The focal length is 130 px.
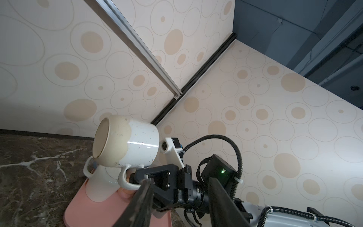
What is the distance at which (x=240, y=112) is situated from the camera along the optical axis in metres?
0.72

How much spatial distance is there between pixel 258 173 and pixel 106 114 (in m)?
0.79

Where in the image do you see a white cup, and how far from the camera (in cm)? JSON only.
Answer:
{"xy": [100, 187], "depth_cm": 36.6}

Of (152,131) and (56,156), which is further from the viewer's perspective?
(56,156)

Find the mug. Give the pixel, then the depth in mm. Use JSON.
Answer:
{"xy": [128, 145], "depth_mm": 210}

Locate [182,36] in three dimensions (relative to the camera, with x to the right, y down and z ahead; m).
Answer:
(0.009, -0.324, 0.571)

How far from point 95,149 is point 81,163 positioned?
31.3 centimetres

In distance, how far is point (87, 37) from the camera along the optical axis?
1.180 ft

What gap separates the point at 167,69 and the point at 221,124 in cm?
41.9

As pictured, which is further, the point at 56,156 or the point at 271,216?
the point at 56,156

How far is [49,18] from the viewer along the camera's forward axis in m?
0.29

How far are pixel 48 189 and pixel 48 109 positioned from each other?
233 millimetres

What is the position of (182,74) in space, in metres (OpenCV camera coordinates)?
(0.015, -0.220, 0.752)

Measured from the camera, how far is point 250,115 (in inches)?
27.73

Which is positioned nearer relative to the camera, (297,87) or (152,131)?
(152,131)

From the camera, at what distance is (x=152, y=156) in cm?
24.4

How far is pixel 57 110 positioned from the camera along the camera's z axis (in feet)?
1.42

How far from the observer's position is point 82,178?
0.41 meters

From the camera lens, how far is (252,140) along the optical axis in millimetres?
675
